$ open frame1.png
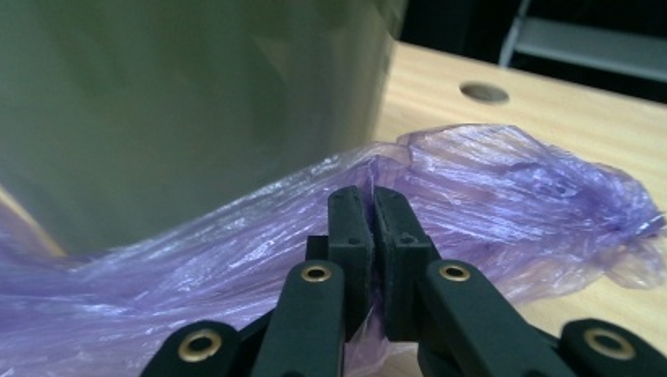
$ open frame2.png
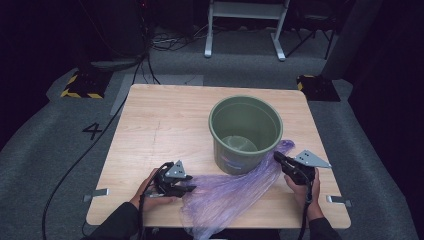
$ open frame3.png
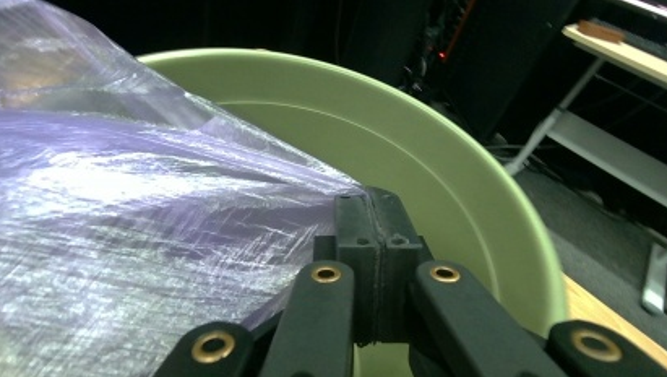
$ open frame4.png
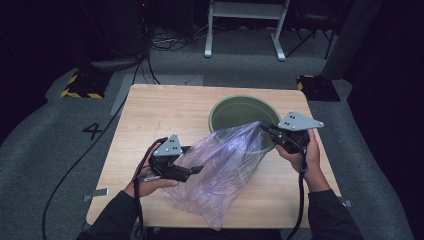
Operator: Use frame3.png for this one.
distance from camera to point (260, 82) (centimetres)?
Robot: 21.5 centimeters.
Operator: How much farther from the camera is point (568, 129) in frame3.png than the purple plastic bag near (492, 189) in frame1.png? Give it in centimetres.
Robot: 152.5 centimeters.
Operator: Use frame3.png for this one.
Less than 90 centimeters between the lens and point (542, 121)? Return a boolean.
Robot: False
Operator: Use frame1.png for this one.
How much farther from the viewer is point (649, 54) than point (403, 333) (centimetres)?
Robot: 139.3 centimeters.
